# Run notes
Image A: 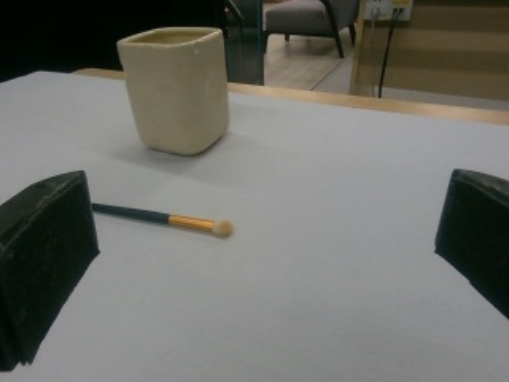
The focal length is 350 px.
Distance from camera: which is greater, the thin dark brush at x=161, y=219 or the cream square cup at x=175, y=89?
The cream square cup, I'd say.
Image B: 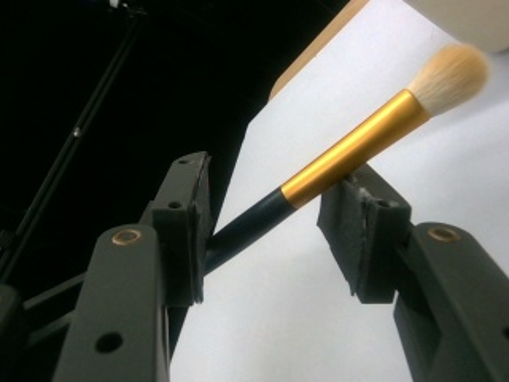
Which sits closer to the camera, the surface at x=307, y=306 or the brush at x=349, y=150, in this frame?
The brush at x=349, y=150, by the look of it.
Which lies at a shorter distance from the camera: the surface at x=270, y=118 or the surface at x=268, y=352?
The surface at x=268, y=352, by the look of it.
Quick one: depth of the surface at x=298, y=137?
It's about 40.0cm away.
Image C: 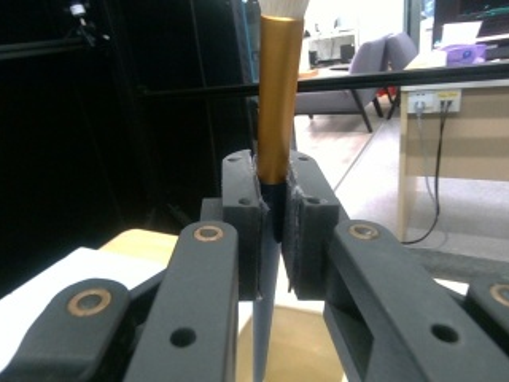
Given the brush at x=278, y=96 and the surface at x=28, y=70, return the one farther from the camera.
The farther one is the surface at x=28, y=70.
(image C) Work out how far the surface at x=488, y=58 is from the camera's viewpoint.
It's 126.8cm away.
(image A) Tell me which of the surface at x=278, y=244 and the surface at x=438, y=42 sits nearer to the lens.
That's the surface at x=278, y=244.
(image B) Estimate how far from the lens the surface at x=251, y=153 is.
About 53.4cm.
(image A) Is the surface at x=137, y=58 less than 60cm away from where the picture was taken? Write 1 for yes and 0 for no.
1
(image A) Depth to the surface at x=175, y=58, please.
The surface at x=175, y=58 sits about 29.0cm away.
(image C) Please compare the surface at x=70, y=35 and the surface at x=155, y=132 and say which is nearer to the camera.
The surface at x=70, y=35.
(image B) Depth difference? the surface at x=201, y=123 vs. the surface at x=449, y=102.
I'd say 127.4cm.
